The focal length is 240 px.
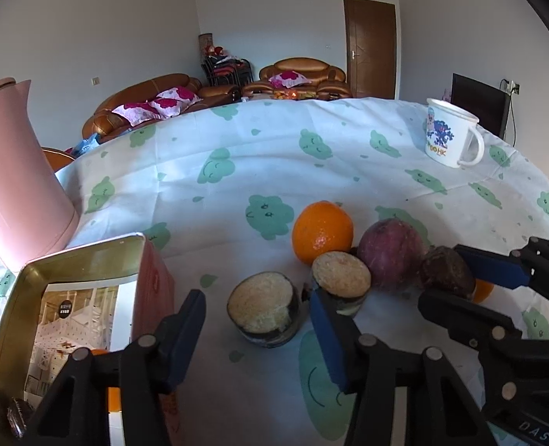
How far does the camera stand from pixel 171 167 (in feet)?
0.962

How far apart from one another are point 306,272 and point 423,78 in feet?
12.220

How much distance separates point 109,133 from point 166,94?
964 mm

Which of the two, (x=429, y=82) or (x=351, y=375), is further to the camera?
(x=429, y=82)

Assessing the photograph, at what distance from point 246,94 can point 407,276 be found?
343.3 cm

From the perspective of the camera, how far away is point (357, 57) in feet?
10.287

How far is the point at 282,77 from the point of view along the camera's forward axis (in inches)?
115.48

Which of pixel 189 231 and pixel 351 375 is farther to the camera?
pixel 189 231

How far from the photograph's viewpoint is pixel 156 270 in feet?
0.455

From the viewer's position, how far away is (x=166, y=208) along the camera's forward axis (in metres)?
0.240

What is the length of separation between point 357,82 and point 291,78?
1369 mm

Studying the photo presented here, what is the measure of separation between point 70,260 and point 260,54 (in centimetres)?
440.0

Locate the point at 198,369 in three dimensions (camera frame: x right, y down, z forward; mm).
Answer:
(-44, 87, 116)

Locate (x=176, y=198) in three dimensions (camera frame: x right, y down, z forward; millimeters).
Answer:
(-112, -29, 256)

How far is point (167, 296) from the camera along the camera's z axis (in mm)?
143

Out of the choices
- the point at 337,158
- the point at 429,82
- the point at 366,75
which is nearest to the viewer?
the point at 337,158

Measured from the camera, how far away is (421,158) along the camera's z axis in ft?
1.066

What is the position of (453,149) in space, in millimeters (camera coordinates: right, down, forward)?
(287, -120, 286)

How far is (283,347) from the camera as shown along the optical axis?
0.128m

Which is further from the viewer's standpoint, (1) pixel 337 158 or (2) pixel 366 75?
(2) pixel 366 75

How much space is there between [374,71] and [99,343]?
4.521 meters

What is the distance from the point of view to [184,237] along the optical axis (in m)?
0.202

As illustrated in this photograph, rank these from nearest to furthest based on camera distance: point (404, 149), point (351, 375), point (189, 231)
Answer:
point (351, 375)
point (189, 231)
point (404, 149)
